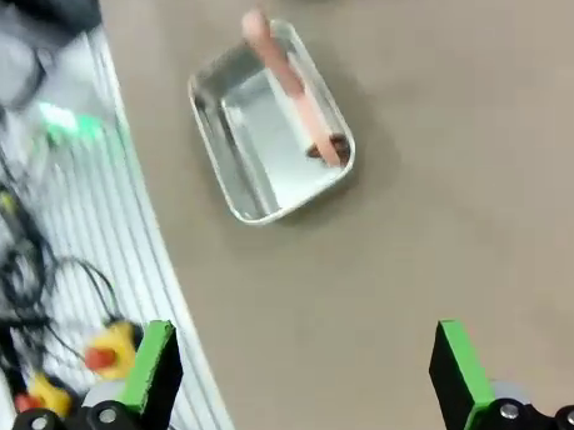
### Between the pan at 271,133 and the spot at pixel 116,95, what's the distance in cm? Tell me briefly.
It comes to 44.5 centimeters.

### quick q: the pan at 271,133 under 20 centimeters from the cam? True or false?
False.

### Let me know the depth of the spot at pixel 201,403. I need it in cm. Tell me briefly.
It's 62.1 centimeters away.

### The spot at pixel 116,95 vs the spot at pixel 337,340, which is nearer the lens? Tell me briefly.
Closer: the spot at pixel 337,340

### The spot at pixel 201,403 is how far from the spot at pixel 507,174 in cm? Tell me briefly.
About 51.3 centimeters apart.

